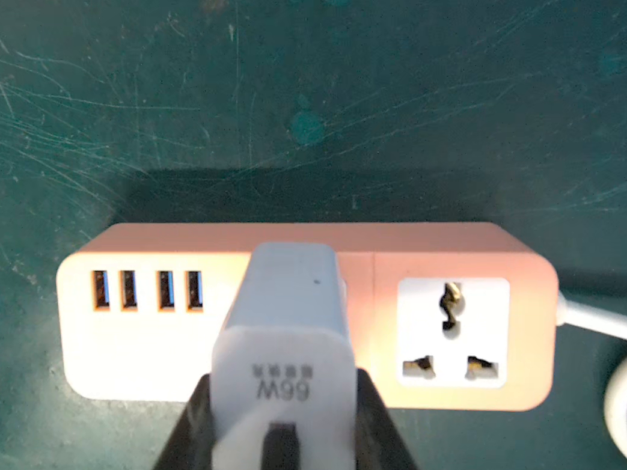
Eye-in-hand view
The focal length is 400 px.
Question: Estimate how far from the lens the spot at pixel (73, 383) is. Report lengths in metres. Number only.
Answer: 0.137

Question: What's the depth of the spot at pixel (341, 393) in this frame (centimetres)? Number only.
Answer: 7.9

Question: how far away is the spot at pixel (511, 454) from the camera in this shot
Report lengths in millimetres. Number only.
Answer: 181

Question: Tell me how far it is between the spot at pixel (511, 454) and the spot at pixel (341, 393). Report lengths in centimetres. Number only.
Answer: 13.5

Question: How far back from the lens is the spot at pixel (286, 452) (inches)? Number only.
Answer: 3.0

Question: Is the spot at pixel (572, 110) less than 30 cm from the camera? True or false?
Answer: true

